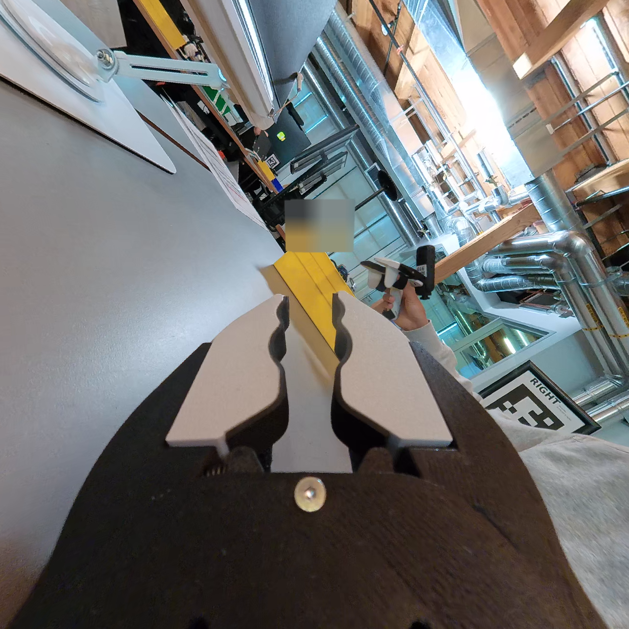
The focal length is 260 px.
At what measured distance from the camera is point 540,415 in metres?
0.85

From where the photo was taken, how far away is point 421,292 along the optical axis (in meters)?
0.65

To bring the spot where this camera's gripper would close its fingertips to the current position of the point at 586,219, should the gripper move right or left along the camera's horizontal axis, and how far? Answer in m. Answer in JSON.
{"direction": "right", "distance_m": 2.671}

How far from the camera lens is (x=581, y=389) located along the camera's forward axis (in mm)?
2741

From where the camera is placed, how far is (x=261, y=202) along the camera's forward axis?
3.43 meters

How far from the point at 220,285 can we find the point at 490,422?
0.807 ft

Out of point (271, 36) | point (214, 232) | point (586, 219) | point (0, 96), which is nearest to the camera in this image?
point (0, 96)

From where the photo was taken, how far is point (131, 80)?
41.5cm

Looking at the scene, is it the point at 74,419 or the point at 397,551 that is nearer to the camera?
the point at 397,551

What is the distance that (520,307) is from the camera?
12.487 feet

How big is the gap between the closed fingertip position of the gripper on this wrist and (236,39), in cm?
22.1

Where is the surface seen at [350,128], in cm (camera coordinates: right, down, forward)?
(15.2, -78.4, 111.1)

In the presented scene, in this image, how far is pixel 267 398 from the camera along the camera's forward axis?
73 mm

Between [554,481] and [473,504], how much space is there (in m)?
0.40

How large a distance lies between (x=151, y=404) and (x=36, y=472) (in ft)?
0.14

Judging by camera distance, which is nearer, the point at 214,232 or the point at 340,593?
the point at 340,593

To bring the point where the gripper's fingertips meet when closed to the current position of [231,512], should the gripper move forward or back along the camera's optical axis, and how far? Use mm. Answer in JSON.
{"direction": "back", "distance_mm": 97}

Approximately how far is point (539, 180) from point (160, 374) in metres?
3.20

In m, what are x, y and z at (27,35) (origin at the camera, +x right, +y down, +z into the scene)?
(-0.217, -0.210, 0.199)

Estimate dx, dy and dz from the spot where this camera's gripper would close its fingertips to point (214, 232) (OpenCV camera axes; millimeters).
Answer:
(-128, -97, 196)

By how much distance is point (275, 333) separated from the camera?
0.10 metres

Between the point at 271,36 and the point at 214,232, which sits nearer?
the point at 271,36

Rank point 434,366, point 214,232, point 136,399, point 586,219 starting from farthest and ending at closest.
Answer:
1. point 586,219
2. point 214,232
3. point 136,399
4. point 434,366

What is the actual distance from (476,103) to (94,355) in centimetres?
327.4

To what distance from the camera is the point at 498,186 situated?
8.764ft

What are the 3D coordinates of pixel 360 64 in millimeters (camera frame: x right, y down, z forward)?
(732, -3981, 4194)
